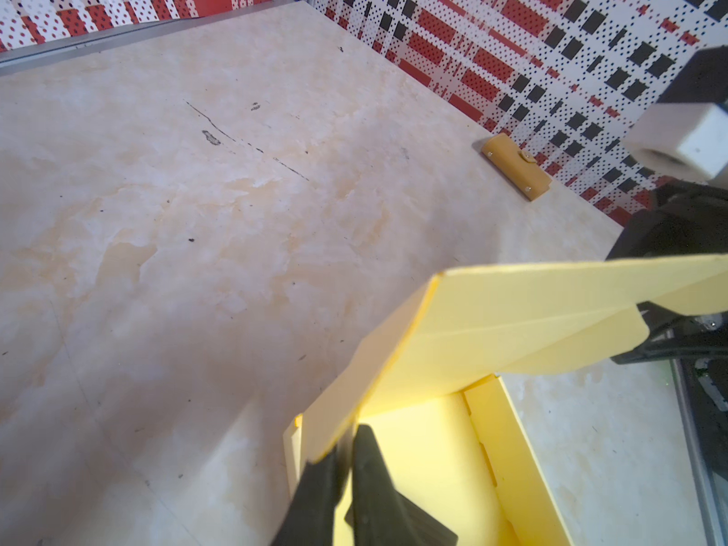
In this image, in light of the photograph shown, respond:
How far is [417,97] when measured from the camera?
1.648ft

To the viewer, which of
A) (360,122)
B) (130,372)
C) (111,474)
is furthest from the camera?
(360,122)

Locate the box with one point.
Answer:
[515, 321]

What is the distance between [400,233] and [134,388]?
0.834 feet

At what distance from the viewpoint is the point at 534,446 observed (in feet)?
0.862

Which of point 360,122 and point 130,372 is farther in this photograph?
point 360,122

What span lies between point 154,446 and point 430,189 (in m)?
0.351

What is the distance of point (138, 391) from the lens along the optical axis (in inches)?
6.87

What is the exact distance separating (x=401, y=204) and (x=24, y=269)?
31.7cm

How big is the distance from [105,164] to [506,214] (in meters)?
0.441

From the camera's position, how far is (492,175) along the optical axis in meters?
0.461

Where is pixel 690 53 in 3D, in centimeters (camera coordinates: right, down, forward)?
(44.2, -28.0, 44.5)

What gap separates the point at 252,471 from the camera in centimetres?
17.8

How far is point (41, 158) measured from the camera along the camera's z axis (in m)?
0.219

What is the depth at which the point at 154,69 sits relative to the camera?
0.311 meters

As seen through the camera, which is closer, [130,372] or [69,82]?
[130,372]

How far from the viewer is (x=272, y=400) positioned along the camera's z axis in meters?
0.201

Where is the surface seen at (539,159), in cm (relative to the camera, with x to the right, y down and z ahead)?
(32.6, -19.9, 59.6)
